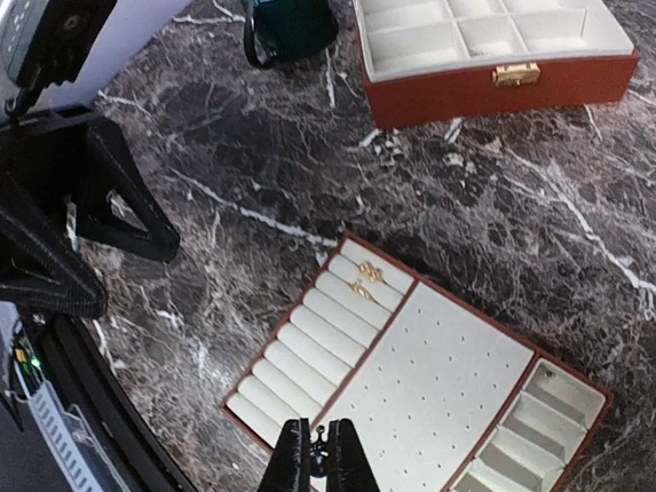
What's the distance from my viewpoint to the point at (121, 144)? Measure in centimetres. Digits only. 17
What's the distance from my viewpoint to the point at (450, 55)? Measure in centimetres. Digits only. 33
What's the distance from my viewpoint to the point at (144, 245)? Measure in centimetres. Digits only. 17
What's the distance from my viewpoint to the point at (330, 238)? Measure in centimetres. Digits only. 30
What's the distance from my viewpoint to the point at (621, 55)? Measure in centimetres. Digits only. 22
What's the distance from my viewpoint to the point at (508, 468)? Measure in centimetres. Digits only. 19
